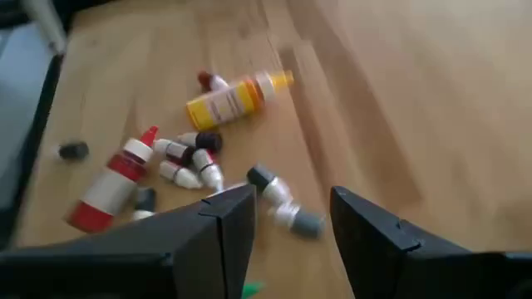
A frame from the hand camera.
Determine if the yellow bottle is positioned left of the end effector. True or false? True
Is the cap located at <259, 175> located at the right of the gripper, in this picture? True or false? False
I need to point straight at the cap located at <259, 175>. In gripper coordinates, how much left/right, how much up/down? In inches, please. 0.9 in left / 2.1 in down
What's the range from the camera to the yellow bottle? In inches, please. About 11.0 in
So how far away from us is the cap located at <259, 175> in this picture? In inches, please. About 9.9 in
